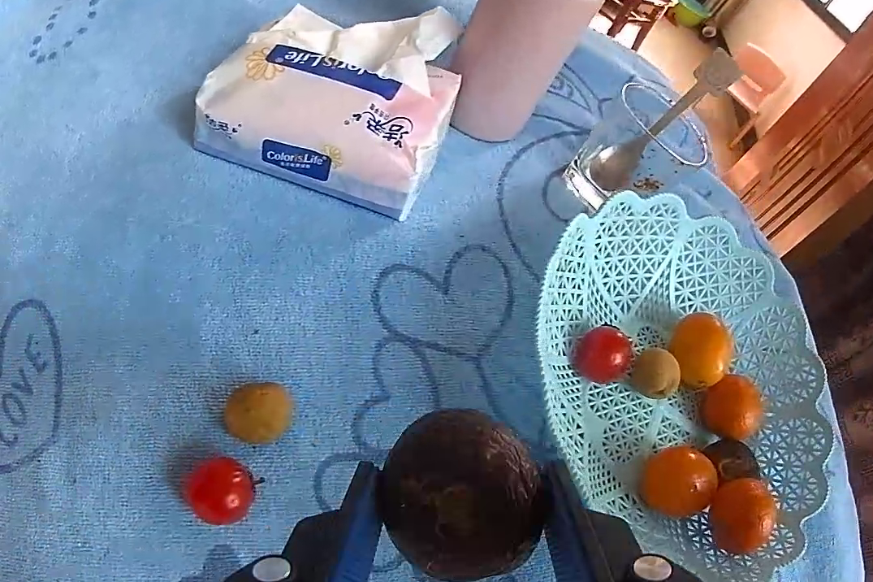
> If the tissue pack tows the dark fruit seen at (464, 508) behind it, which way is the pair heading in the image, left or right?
left
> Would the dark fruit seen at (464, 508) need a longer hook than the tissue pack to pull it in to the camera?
no
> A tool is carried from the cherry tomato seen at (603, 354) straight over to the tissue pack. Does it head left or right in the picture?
left
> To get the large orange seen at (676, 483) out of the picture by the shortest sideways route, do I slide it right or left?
right
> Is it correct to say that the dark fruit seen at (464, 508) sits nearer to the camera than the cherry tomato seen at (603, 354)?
yes
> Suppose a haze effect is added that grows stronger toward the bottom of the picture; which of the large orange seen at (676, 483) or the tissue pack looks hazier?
the large orange
